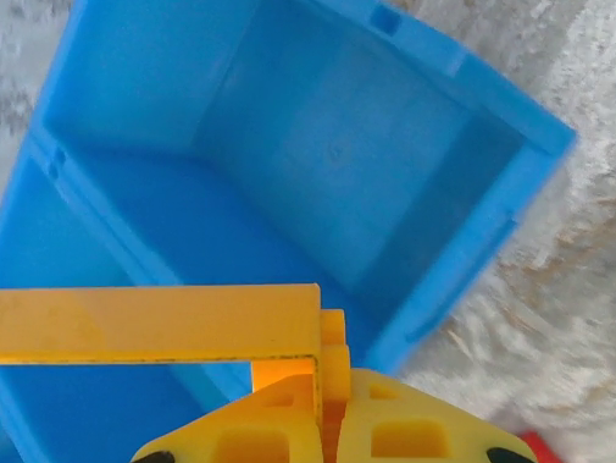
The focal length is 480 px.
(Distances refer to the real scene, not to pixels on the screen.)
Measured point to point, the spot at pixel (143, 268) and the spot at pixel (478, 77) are 17 cm apart.
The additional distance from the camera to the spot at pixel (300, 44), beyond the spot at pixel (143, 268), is 8 cm.
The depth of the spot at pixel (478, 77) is 16 cm.
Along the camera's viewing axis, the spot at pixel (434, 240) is 26 cm out.
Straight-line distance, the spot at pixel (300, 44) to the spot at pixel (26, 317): 26 cm.
